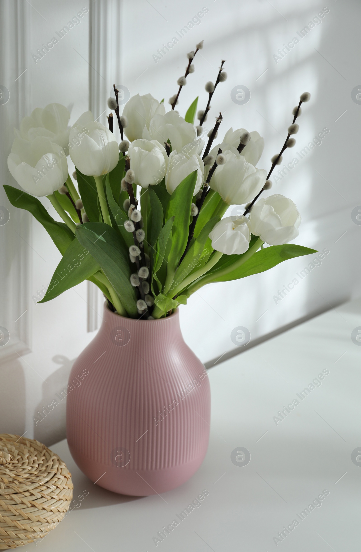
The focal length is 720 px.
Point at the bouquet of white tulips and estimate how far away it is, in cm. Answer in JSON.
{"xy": [151, 201], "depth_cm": 75.6}
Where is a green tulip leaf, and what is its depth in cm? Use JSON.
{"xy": [179, 218], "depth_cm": 76.5}
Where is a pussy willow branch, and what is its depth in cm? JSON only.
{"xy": [274, 163], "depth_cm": 80.1}
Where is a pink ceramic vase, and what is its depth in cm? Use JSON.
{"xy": [137, 406], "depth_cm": 79.7}
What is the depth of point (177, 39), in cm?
100.8
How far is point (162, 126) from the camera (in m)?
0.767
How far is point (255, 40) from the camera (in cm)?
116.1
